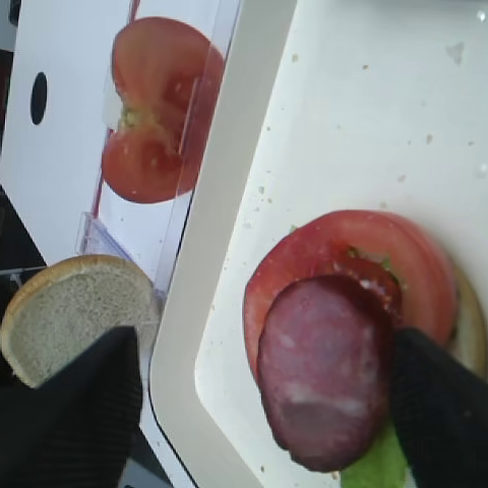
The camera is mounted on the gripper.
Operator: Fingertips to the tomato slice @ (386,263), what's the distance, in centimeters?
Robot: 5.9 cm.
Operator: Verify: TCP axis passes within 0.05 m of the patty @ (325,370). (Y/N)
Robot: Y.
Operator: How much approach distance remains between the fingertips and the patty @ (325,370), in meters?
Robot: 0.022 m.
